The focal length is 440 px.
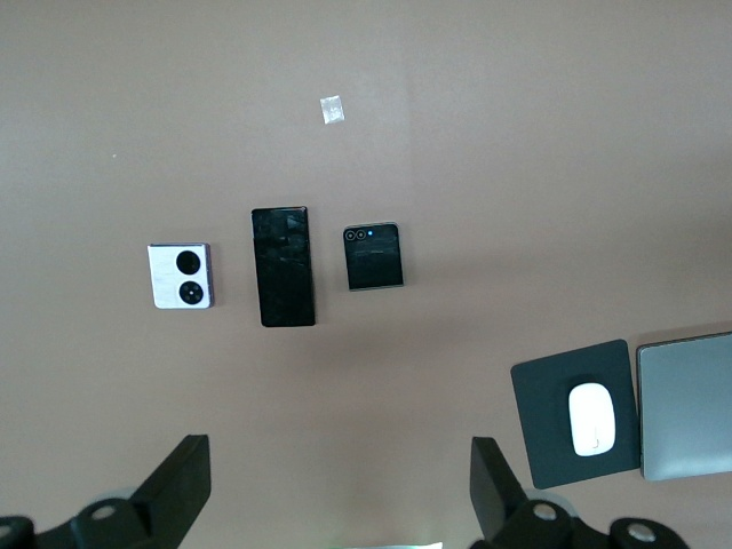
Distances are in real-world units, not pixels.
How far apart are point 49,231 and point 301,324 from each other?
1.141 ft

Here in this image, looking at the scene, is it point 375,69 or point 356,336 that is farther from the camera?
point 356,336

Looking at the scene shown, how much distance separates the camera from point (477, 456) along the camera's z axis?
13.9 centimetres

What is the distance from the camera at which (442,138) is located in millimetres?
541

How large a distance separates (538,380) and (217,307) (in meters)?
0.447

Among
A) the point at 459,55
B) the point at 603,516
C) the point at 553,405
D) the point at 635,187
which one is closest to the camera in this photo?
the point at 459,55

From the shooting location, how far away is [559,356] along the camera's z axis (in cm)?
59.9

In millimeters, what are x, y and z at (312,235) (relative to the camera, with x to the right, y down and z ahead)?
(-73, -57, 572)

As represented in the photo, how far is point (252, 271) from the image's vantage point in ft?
1.914

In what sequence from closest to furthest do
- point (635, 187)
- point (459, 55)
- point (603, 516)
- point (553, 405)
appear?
point (459, 55)
point (635, 187)
point (553, 405)
point (603, 516)

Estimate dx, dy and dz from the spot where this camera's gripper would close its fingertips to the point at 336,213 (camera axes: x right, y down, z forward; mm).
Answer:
(-31, -147, 401)

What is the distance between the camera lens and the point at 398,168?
0.551 metres

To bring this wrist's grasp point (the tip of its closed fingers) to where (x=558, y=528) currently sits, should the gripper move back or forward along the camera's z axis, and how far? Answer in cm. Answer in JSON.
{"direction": "back", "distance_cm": 6.6}

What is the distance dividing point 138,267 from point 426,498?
52.3 centimetres

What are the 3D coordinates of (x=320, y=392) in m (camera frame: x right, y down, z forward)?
(-0.068, 0.158, 0.620)

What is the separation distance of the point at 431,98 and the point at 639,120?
0.836ft

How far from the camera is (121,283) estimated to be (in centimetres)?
58.7

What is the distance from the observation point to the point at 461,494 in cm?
65.4

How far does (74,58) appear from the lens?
52.1 centimetres

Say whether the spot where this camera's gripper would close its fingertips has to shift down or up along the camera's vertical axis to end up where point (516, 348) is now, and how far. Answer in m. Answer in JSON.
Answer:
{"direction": "down", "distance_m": 0.031}

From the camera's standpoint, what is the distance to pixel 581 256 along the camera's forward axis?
1.879 ft

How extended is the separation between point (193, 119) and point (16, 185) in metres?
0.246

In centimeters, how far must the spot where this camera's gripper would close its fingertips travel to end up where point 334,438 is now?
50.1

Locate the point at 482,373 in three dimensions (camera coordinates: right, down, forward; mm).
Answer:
(155, 129, 610)

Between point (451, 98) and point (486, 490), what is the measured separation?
49.3 centimetres

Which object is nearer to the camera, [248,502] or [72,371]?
[72,371]

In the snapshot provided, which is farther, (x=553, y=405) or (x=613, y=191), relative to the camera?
(x=553, y=405)
